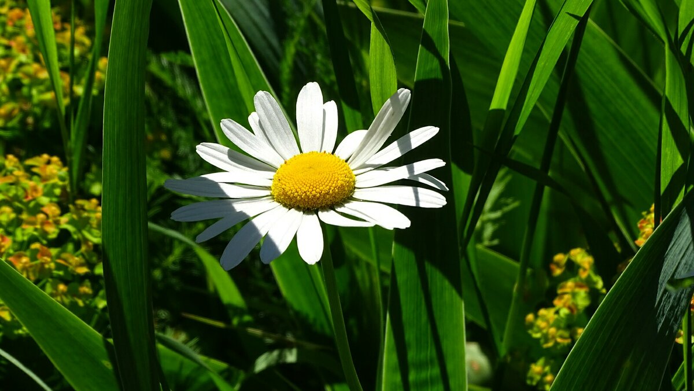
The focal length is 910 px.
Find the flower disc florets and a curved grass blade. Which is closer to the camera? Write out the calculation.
Flower disc florets: pixel (312, 181), depth ≈ 20.2 cm
Curved grass blade: pixel (538, 192), depth ≈ 26.9 cm
Comparison: 20.2 < 26.9
Closer: flower disc florets
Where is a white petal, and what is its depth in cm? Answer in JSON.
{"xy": [214, 188], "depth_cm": 20.7}
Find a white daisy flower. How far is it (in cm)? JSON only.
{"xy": [305, 179], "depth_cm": 20.3}
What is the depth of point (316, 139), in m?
0.23
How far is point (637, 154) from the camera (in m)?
0.31
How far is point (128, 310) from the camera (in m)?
0.21
